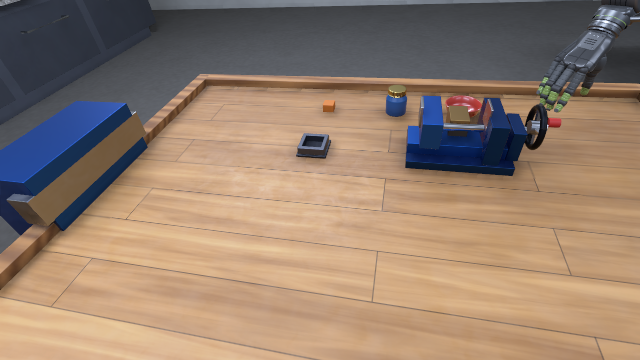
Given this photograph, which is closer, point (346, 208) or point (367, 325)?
point (367, 325)

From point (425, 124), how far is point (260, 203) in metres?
0.457

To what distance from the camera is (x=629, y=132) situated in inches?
38.58

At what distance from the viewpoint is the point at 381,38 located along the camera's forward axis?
416.8 cm

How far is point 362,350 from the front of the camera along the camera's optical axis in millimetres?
577

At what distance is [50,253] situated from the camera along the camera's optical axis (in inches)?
31.20

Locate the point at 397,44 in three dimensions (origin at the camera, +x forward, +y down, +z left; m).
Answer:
(3.978, -1.585, -0.907)

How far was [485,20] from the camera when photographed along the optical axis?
4.390 meters

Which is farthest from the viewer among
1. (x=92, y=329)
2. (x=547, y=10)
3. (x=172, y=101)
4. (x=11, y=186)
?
(x=547, y=10)

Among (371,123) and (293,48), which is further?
(293,48)

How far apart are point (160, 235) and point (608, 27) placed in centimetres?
107.3

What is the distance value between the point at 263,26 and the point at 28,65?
9.155 ft

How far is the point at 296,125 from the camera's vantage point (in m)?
1.142

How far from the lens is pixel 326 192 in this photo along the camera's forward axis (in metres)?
0.881

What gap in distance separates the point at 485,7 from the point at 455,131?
4938 mm

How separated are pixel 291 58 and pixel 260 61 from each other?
0.356 metres

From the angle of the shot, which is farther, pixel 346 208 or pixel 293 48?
pixel 293 48

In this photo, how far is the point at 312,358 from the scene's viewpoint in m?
0.573

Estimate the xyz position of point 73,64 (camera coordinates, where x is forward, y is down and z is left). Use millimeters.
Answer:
(3819, -1297, 2768)

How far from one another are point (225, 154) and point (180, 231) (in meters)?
0.308

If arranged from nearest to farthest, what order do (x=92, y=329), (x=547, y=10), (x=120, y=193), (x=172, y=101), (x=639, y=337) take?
(x=639, y=337) → (x=92, y=329) → (x=120, y=193) → (x=172, y=101) → (x=547, y=10)

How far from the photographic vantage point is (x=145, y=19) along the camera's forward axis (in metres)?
4.817

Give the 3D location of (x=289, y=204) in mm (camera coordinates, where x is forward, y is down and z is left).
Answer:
(858, 62, 77)
